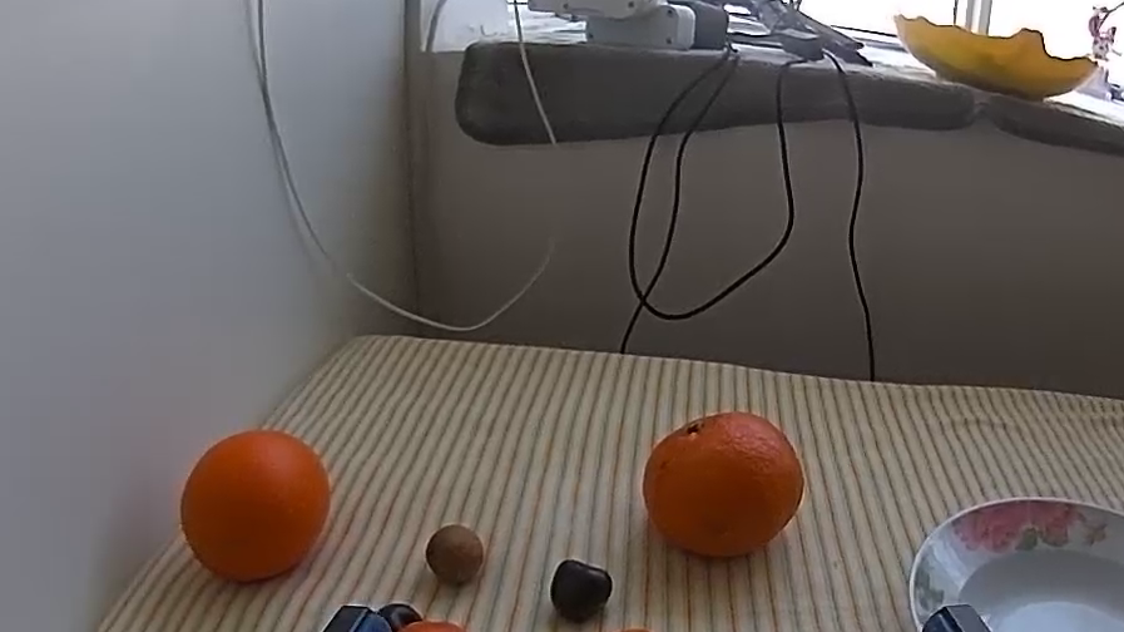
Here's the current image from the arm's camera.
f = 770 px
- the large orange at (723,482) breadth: 7.1 cm.
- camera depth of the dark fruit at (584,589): 30.5 cm.
